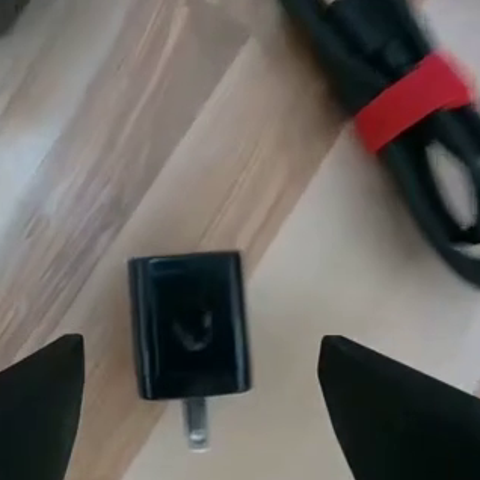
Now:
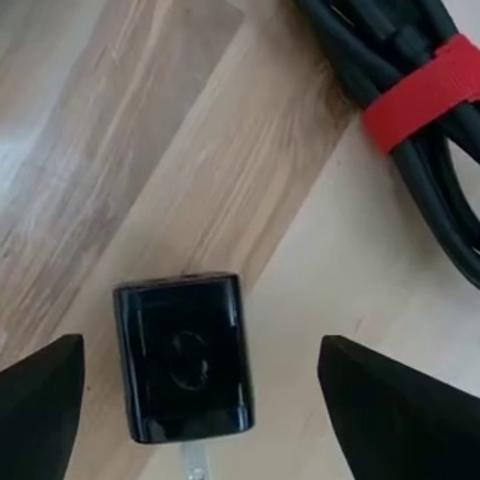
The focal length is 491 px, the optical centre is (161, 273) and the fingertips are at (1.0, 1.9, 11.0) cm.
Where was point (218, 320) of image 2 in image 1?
[222, 289]
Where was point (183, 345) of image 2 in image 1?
[190, 309]
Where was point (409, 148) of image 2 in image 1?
[394, 148]
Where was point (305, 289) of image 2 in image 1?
[302, 277]
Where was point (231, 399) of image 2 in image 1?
[232, 360]
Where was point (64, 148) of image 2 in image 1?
[85, 143]
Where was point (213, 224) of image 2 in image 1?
[218, 213]
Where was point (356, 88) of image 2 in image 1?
[348, 94]
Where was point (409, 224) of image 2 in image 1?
[396, 223]
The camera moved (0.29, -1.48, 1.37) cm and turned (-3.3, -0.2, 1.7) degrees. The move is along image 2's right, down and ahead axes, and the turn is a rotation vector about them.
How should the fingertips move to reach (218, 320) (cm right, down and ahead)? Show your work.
Same point in image 1: (222, 289)
Lens distortion: small
With the camera's turn undone = (222, 289) rotated by (3.3, 0.2, -1.7) degrees = (224, 259)
Shift in y = 259 - 320 = -61 px
Pixels from centre = 259 - 273 = -14 px
Depth = (focal length × move down - pixels from centre × move ahead) / shift = (491 × (-1.48) - (-14) × 1.37) / (-61) = (-726.68 - (-19.18)) / (-61) = -707.5 / (-61) = 11.6 cm
Right of the camera = (x - centre x) × depth / focal length = (218 - 161) × 11.6 / 491 = 1.3 cm
Down from the camera = (y - centre y) × depth / focal length = (320 - 273) × 11.6 / 491 = 1.1 cm
From the fingertips = (right, down, depth) - fingertips = (1.3, 1.1, 11.6) - (1.0, 1.9, 11.0) = (0.3, -0.8, 0.6) cm
Between the fingers? maybe
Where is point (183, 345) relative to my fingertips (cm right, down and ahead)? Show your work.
Same point in image 1: (190, 309)
Lens distortion: small
With the camera's turn undone = (190, 309) rotated by (3.3, 0.2, -1.7) degrees = (192, 280)
Shift in y = 280 - 345 = -65 px
Pixels from centre = 280 - 273 = 7 px
Depth = (focal length × move down - pixels from centre × move ahead) / shift = (491 × (-1.48) - 7 × 1.37) / (-65) = (-726.68 - 9.59) / (-65) = -736.27 / (-65) = 11.3 cm
Right of the camera = (x - centre x) × depth / focal length = (183 - 161) × 11.3 / 491 = 0.5 cm
Down from the camera = (y - centre y) × depth / focal length = (345 - 273) × 11.3 / 491 = 1.7 cm
From the fingertips = (right, down, depth) - fingertips = (0.5, 1.7, 11.3) - (1.0, 1.9, 11.0) = (-0.5, -0.2, 0.3) cm
Between the fingers? yes
